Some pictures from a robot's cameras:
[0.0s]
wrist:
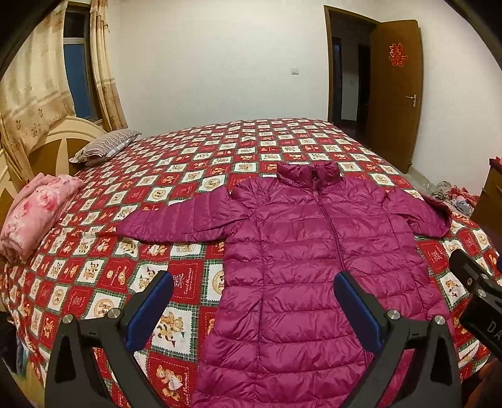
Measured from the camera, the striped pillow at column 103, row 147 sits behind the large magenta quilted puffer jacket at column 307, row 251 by 0.71 m.
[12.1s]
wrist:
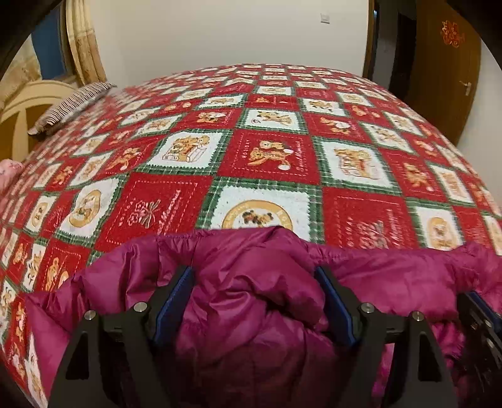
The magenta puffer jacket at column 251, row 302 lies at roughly 0.08 m from the camera.
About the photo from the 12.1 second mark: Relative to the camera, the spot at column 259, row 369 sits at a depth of 0.07 m.
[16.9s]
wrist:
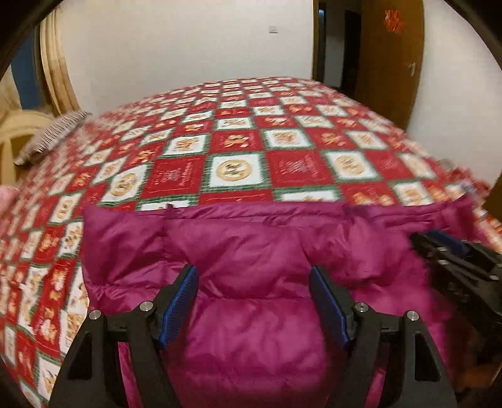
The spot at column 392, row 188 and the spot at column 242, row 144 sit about 0.27 m from each other.
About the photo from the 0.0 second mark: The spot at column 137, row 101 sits 1.50 m from the camera.
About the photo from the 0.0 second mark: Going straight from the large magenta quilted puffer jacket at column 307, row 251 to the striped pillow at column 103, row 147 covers 1.34 m.
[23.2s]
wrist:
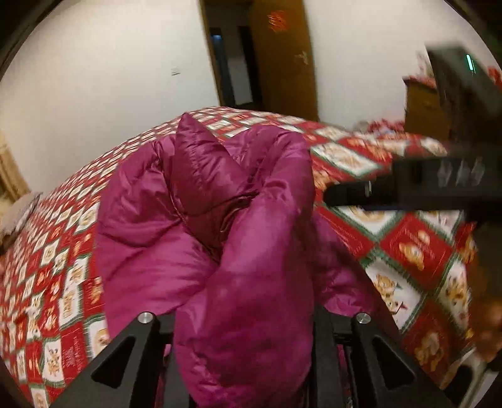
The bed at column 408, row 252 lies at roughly 0.17 m from the camera.
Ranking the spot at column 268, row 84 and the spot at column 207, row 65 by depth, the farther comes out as the spot at column 268, row 84.
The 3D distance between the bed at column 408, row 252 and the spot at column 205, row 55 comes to 2.37 m.
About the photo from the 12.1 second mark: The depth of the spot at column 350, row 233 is 0.13 m.
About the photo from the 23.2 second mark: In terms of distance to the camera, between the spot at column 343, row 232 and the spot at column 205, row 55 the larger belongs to the spot at column 205, row 55.
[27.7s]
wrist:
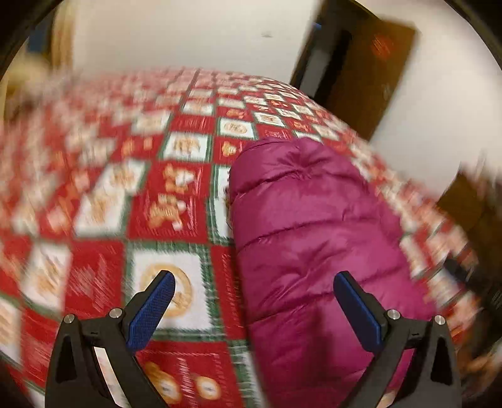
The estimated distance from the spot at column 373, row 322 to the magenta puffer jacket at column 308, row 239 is 0.09 m.
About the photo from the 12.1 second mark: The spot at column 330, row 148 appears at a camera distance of 0.21 m.
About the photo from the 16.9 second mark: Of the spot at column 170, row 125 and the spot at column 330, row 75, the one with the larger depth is the spot at column 330, row 75.
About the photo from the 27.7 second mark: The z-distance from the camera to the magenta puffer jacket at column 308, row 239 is 0.15 m.
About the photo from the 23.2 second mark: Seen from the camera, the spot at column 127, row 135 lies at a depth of 1.53 m.
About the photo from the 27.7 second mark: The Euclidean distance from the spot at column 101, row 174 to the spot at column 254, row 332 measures 0.28 m.
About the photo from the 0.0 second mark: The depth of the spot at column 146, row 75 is 1.38 m.
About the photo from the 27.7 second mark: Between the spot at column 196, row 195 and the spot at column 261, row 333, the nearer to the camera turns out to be the spot at column 261, row 333.
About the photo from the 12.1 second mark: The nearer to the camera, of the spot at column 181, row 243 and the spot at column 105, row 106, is the spot at column 181, row 243.
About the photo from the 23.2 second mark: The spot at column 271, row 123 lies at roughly 0.57 m from the camera.
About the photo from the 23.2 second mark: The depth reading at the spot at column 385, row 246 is 0.18 m.
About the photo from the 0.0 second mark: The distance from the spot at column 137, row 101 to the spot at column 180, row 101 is 0.48 m.
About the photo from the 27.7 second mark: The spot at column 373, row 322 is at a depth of 0.06 m.
